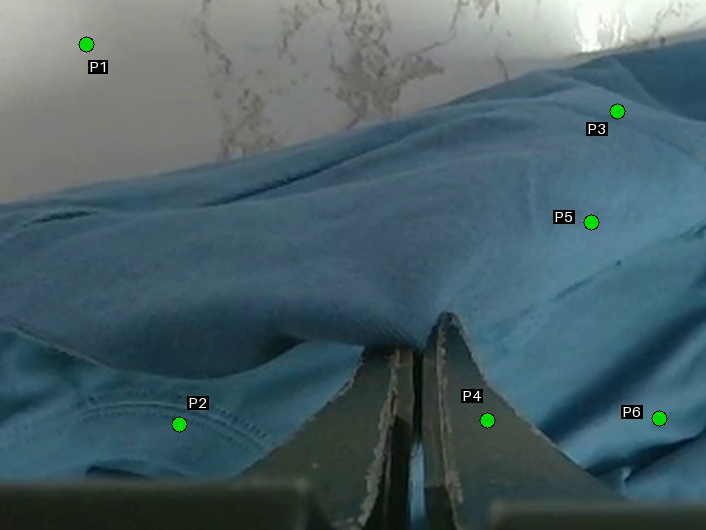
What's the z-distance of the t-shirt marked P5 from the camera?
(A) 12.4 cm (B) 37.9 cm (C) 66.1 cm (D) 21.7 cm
D
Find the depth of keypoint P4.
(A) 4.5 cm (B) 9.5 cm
B
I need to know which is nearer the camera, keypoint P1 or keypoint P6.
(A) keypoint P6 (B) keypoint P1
B
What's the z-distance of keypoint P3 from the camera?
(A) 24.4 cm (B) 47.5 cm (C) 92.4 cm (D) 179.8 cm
A
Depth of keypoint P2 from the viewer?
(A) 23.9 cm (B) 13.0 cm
A
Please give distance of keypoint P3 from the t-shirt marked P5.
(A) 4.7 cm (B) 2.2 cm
A
